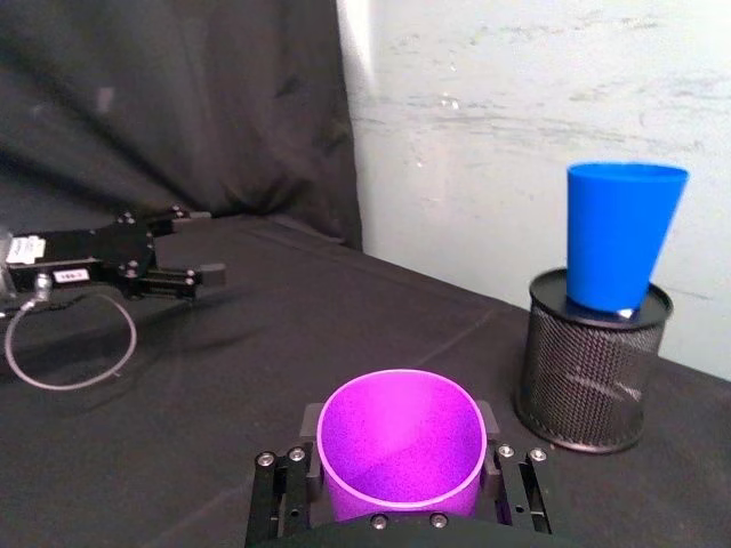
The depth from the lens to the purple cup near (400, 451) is 17.2cm.
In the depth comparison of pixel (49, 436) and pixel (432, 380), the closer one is pixel (432, 380).
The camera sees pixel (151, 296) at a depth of 35.4cm.
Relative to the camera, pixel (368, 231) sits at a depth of 107.4cm.
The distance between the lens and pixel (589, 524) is 24.9cm.
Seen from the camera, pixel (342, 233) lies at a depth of 90.4cm.
